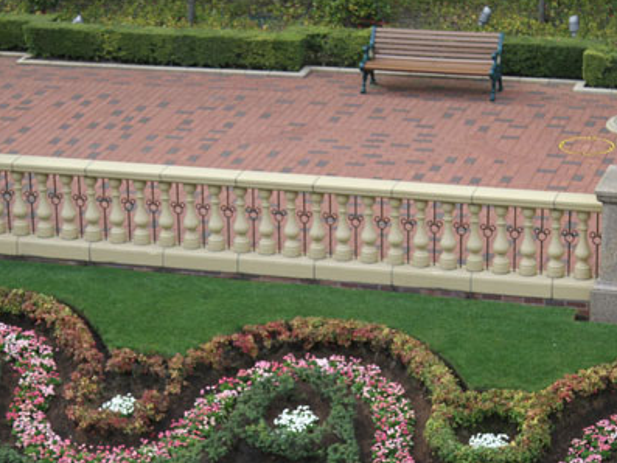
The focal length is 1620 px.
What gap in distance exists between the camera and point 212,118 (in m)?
22.5

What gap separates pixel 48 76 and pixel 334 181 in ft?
31.7

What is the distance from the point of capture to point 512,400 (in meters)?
13.8

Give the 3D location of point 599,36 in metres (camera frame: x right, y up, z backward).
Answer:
(4.51, 3.03, -25.21)

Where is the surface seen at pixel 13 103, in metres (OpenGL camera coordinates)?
(-4.23, 1.84, -23.25)

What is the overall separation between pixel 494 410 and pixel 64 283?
4954mm

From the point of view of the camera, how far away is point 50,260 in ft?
55.8

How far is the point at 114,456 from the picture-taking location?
13.4 m

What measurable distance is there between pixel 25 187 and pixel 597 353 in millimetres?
7797

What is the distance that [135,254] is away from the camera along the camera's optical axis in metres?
16.7

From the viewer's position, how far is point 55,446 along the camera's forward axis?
1354 centimetres

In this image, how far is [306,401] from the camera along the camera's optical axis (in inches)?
560

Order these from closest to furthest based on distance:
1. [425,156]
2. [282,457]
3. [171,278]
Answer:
[282,457] → [171,278] → [425,156]

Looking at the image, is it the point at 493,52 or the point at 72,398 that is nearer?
the point at 72,398

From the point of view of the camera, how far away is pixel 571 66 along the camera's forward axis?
77.7 ft

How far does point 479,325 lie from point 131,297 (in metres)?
3.46

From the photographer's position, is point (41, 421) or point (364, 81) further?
point (364, 81)

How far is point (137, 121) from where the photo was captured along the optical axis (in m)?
22.4

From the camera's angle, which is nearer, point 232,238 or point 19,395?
point 19,395

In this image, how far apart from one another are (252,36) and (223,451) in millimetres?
12214

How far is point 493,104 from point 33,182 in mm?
7057

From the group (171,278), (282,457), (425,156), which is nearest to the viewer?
(282,457)

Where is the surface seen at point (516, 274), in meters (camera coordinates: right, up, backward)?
(2.04, -0.42, -15.90)
